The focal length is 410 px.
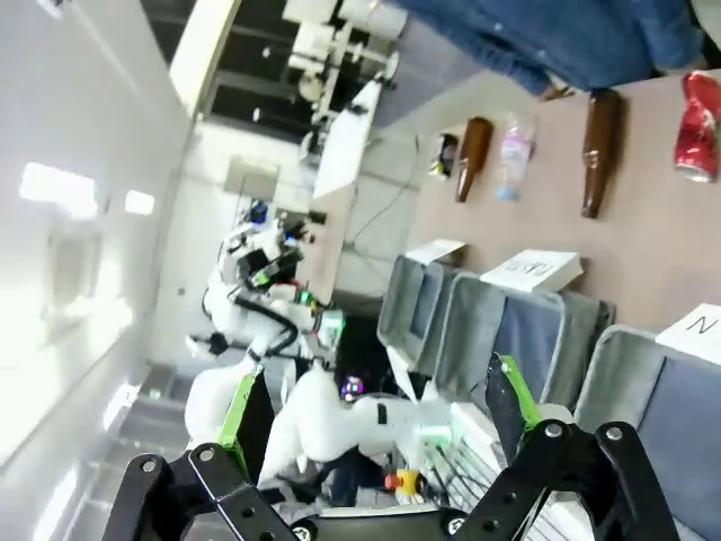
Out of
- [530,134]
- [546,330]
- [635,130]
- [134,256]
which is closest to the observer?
[635,130]

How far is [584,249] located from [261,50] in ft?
18.919

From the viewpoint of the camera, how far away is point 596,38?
1.547 feet

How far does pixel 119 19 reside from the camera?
2175 mm

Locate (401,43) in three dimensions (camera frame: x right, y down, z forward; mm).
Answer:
(499, -2886, 4475)

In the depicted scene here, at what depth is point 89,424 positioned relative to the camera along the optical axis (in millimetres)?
2916

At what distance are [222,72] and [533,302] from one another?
576.0cm

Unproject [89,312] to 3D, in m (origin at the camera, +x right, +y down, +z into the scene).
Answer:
(-2.242, 0.287, 2.868)

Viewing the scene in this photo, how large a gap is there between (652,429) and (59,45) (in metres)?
2.755

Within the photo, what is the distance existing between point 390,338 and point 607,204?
62.6 cm

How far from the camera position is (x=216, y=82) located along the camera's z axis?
5048mm

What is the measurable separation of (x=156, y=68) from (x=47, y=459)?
3.540 metres

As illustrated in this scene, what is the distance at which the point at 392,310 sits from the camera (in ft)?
3.398

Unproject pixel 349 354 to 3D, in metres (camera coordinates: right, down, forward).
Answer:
(-0.062, 0.423, 2.247)

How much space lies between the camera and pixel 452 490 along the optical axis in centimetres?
89.9

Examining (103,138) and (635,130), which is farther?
(103,138)

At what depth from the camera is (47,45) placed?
4.738 ft

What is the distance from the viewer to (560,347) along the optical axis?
0.437 m

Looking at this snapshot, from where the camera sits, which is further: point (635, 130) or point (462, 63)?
point (462, 63)

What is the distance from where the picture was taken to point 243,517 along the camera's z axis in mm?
76

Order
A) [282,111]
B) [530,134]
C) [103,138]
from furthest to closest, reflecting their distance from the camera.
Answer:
[282,111] > [103,138] > [530,134]

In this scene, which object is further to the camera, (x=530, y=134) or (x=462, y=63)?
(x=462, y=63)

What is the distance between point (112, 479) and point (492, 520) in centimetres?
387.1
